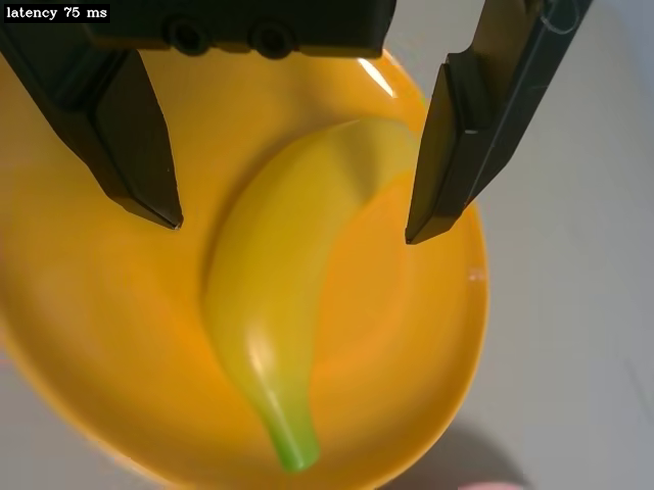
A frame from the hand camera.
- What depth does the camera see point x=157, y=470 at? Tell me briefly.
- 10.3 cm or so.
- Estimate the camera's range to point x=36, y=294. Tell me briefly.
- Approximately 10.2 cm.
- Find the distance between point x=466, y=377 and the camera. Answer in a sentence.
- I'd say 16.0 cm.
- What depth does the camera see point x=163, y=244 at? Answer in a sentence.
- It's roughly 12.7 cm from the lens.
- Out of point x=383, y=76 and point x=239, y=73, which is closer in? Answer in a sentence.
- Point x=239, y=73 is the nearer one.
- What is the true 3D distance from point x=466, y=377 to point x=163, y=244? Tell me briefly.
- ~12.4 cm
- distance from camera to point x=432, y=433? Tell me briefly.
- About 14.3 cm from the camera.
